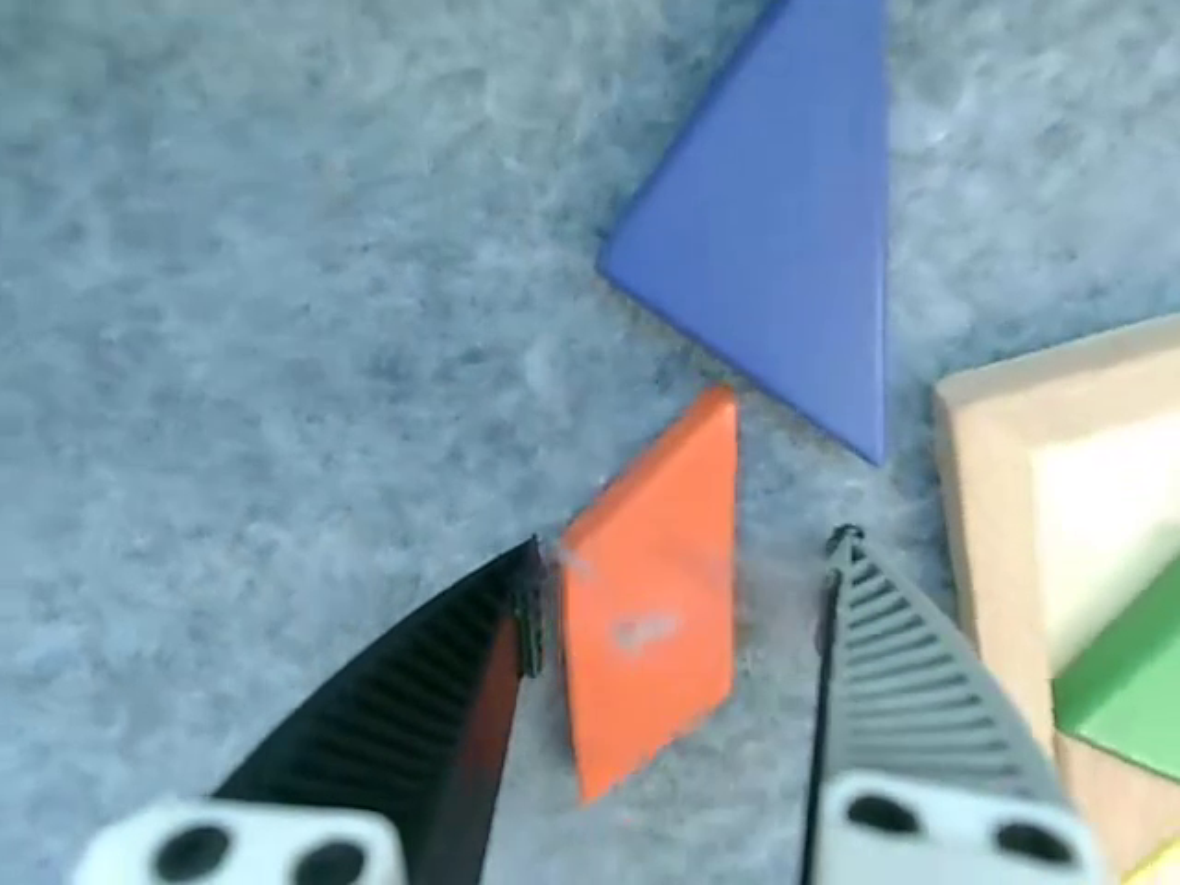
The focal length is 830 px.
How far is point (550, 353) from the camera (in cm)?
11.1
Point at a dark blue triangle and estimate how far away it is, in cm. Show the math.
Pixel: (751, 240)
Opposite edges: (616, 230), (886, 231)
Span in pixels = √((886 − 616)² + (231 − 230)²) = 270 px
Physical span ≈ 3.1 cm
Distance = focal length × physical span / span in pixels = 830 × 3.1 / 270 = 9.5 cm
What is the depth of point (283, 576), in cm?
12.7
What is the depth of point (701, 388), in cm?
11.3
